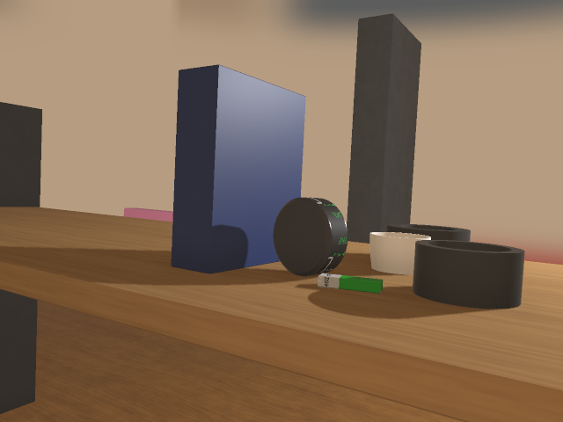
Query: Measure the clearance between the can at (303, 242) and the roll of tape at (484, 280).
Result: approx. 2.8 inches
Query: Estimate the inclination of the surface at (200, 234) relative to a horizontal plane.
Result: approx. 90°
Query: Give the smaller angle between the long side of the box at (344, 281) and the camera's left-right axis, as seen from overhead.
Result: approx. 18°
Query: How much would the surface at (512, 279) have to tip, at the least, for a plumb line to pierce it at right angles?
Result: approx. 90°
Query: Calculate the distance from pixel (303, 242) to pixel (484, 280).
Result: approx. 7.1 inches
